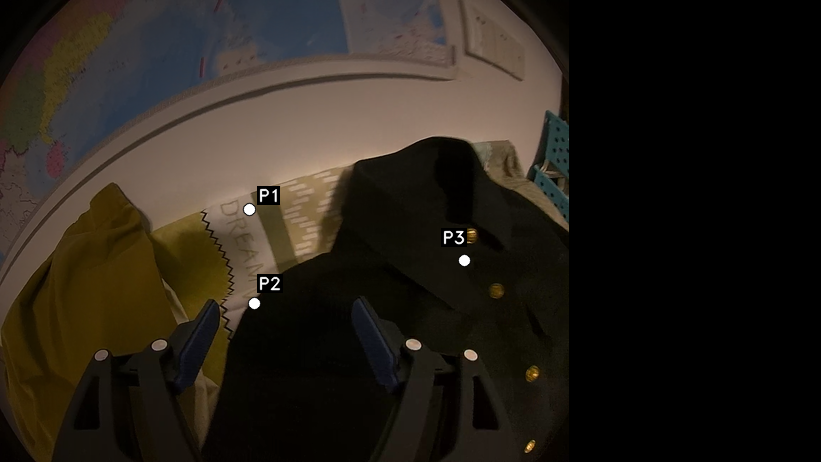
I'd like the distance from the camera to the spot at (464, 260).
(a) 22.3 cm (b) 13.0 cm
(b) 13.0 cm
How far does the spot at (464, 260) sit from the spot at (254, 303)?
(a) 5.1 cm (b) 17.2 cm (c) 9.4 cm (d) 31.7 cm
(b) 17.2 cm
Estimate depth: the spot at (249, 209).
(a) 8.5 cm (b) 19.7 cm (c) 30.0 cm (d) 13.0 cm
(b) 19.7 cm
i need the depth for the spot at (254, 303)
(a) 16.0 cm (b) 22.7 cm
(a) 16.0 cm
